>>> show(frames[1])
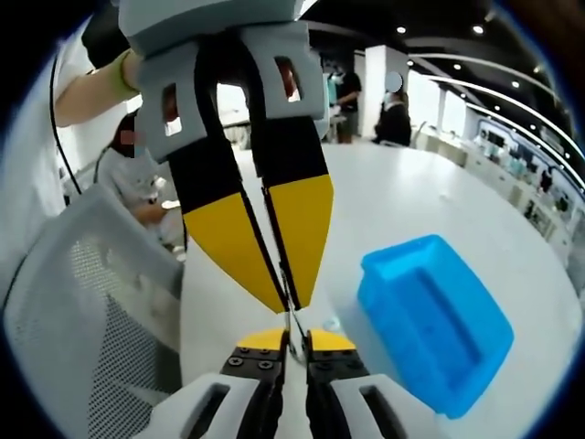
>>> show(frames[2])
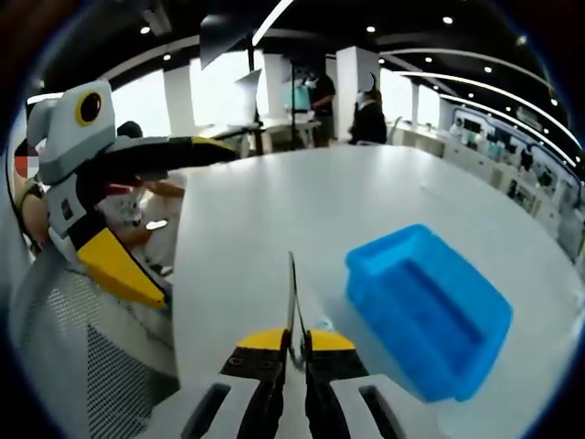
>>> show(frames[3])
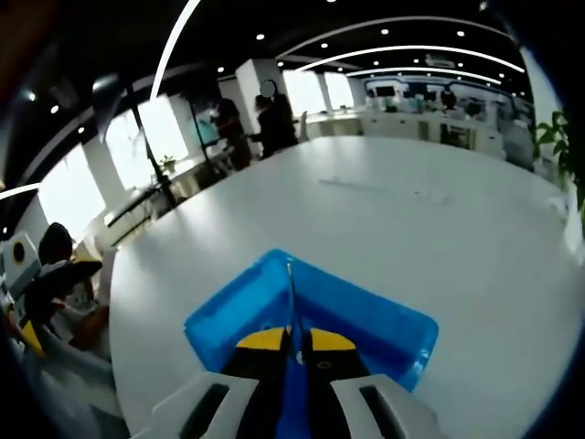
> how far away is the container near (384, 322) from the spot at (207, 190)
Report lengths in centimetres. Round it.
73 cm.
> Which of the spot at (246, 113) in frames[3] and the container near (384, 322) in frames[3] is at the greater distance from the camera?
The spot at (246, 113) in frames[3].
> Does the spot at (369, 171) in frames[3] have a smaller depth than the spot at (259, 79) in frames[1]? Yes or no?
No.
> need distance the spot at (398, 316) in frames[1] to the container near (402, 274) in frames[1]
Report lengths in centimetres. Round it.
10 cm.
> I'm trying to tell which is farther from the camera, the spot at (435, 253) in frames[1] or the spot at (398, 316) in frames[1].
The spot at (435, 253) in frames[1].
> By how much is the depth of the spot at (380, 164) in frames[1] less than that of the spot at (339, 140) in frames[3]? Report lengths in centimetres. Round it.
33 cm.
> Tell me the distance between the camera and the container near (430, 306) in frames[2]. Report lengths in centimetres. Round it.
17 cm.
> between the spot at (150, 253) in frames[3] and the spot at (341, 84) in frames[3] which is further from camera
The spot at (341, 84) in frames[3].
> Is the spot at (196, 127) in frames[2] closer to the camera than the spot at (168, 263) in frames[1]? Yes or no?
No.
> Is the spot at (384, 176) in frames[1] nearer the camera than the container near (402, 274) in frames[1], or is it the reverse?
The container near (402, 274) in frames[1].
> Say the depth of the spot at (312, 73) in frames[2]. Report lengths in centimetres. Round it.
127 cm.
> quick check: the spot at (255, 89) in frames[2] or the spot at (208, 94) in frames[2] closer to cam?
The spot at (255, 89) in frames[2].
